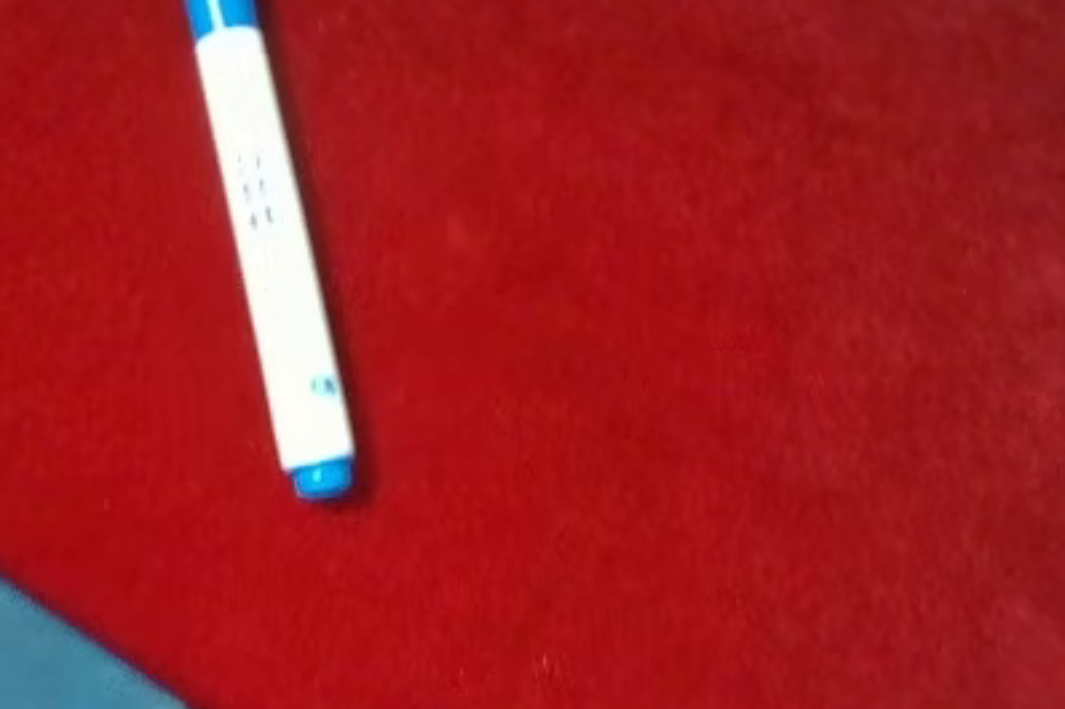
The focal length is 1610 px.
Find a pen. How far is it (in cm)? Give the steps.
Position in the image: (268, 223)
Edge pixels: (224, 190), (292, 176)
Size in pixels = sqrt((292 - 224)^2 + (190 - 176)^2) = 69 px
Actual size: about 1.6 cm
Depth = focal length * actual size / size in pixels = 1610 * 1.6 / 69 = 37.3 cm
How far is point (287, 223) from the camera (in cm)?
36.2
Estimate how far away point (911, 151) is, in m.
0.400
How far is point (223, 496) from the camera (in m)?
0.369
